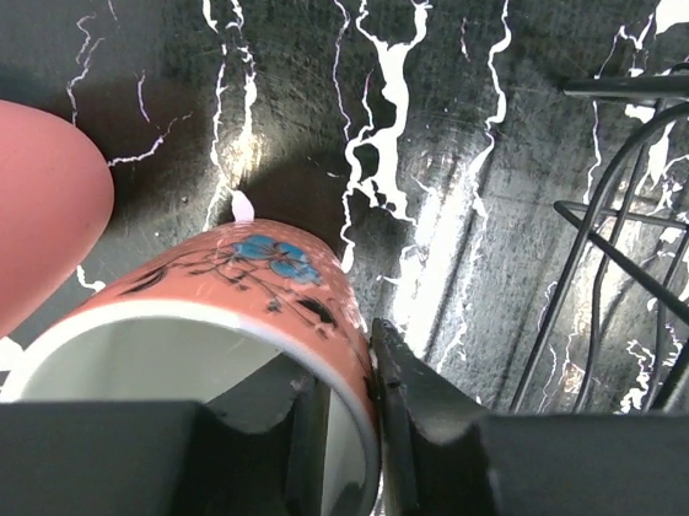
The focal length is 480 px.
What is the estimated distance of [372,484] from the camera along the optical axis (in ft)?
0.33

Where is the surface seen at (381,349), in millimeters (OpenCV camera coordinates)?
(9, 21, 110)

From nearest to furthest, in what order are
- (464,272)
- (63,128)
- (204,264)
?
(204,264) → (63,128) → (464,272)

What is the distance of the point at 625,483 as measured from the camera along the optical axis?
30 mm

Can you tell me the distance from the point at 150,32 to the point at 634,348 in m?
0.23

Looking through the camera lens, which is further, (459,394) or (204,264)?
(204,264)

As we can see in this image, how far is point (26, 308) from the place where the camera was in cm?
13.1

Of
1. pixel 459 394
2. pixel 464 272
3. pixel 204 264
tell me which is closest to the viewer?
pixel 459 394

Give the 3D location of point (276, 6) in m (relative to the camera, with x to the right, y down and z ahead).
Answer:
(-0.023, -0.085, 0.163)

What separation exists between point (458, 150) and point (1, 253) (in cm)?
14.3

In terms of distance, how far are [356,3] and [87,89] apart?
3.98 inches

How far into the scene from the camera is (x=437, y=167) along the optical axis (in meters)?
0.18

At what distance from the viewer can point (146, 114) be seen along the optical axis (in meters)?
0.18

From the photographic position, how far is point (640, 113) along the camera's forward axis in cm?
16.8

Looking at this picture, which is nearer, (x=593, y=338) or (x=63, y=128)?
(x=63, y=128)

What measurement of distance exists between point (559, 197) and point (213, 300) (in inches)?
5.62

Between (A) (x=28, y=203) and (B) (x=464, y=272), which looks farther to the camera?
(B) (x=464, y=272)

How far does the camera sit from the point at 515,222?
0.18 m

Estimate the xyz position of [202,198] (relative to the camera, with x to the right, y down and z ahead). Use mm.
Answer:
(-55, -23, 188)

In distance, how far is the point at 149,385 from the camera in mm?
144

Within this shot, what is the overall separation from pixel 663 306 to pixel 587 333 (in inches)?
1.28

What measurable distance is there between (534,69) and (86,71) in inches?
6.26

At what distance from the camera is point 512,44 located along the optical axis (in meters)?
0.16
